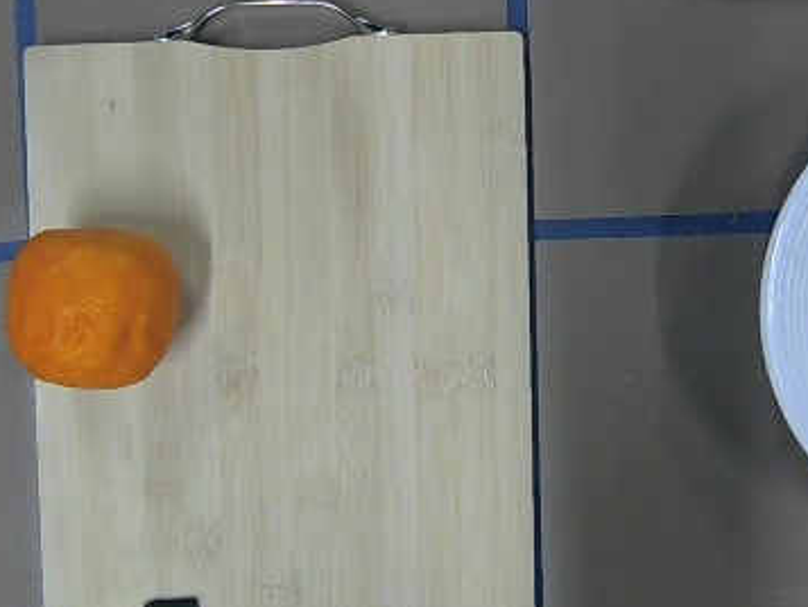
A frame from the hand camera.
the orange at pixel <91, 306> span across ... 7 centimetres.
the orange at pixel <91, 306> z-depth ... 44 centimetres.
